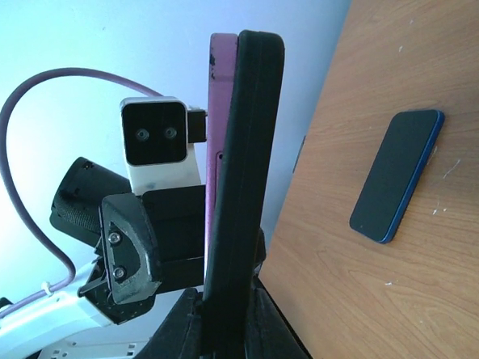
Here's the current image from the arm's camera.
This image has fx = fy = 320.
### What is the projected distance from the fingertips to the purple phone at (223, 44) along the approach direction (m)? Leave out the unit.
0.019

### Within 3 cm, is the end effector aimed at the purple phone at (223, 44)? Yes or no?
no

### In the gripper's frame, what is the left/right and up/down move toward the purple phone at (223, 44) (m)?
left: 0.001, then up: 0.069

